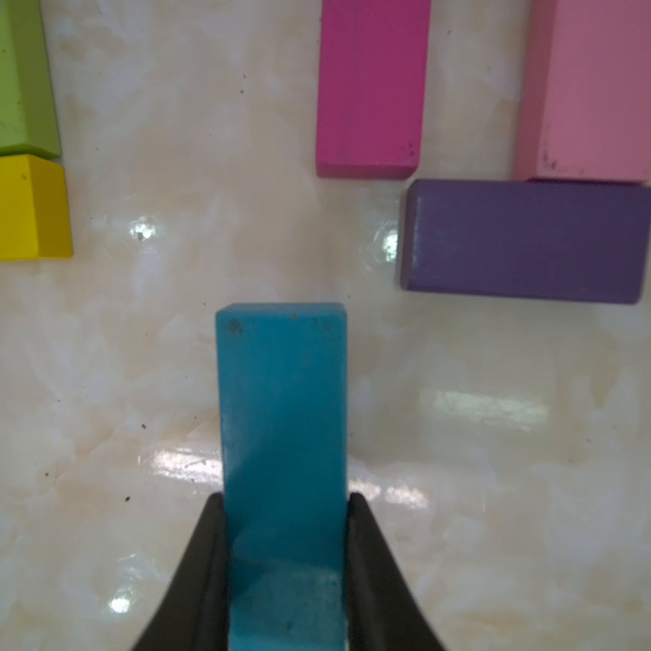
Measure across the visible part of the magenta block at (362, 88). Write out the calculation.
Actual size ≈ 3.0 cm
Endpoints: (318, 86), (425, 91)
Size in pixels = √((425 − 318)² + (91 − 86)²) = 107 px
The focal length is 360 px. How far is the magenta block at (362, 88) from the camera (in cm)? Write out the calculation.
Depth = focal length × actual size ÷ size in pixels = 360 × 3.0 ÷ 107 = 10.1 cm
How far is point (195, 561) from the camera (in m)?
0.070
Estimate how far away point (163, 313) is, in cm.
13.0
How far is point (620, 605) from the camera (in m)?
0.122
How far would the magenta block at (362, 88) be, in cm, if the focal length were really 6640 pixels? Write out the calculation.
Depth = focal length × actual size ÷ size in pixels = 6640 × 3.0 ÷ 107 = 186.2 cm
